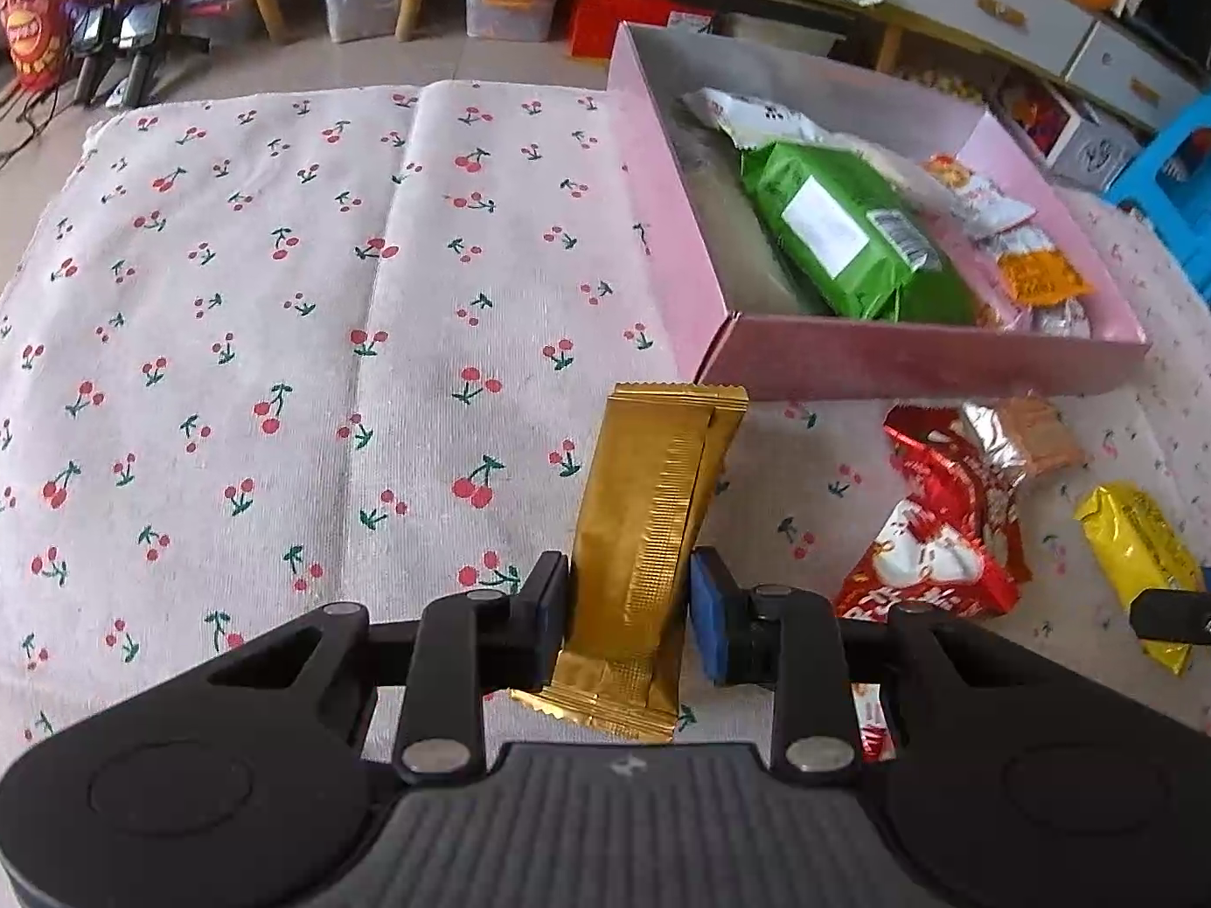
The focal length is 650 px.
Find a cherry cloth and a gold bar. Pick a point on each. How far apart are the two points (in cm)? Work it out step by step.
Cherry cloth: at (300, 308), depth ≈ 21.4 cm
Gold bar: at (650, 529), depth ≈ 14.5 cm
Difference in the image plane ≈ 13.9 cm
Depth difference = 21.4 − 14.5 = 6.9 cm
Distance = √(difference in the image plane² + depth difference²) = √(13.9² + 6.9²) = 15.5 cm
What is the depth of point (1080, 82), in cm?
98.3
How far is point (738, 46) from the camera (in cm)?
30.0
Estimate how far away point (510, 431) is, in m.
0.205
